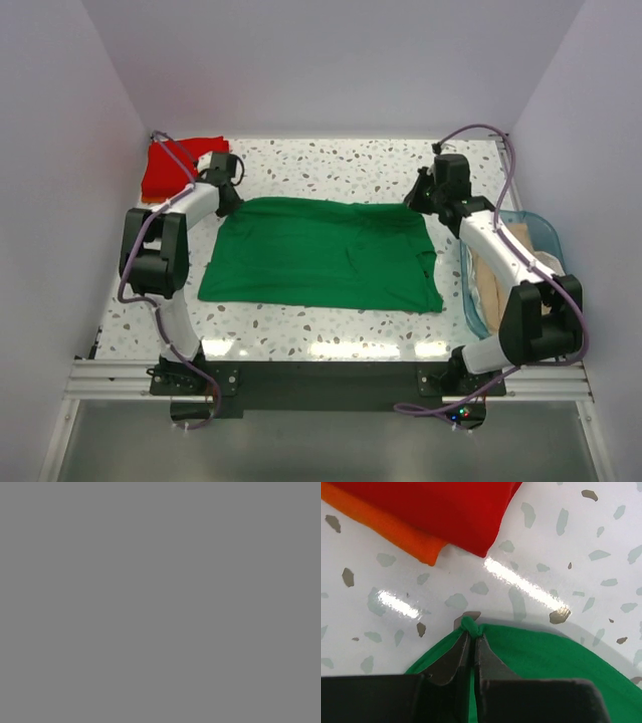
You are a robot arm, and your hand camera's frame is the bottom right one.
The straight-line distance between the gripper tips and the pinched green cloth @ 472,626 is 0.7 cm.
